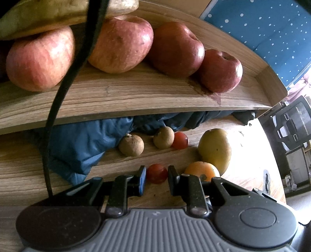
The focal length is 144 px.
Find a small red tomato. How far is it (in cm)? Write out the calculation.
Location: (156, 173)
Edges: (156, 163), (156, 184)
Size in the image = 184 - 163 = 21 px
Real size ~ 2.3 cm
Depth = focal length * real size / size in the image = 144 * 2.3 / 21 = 15.8 cm
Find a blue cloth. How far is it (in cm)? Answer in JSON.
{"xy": [81, 147], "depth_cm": 12.2}
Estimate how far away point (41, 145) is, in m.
0.116
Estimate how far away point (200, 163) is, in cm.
17.0
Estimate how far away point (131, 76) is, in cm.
14.2
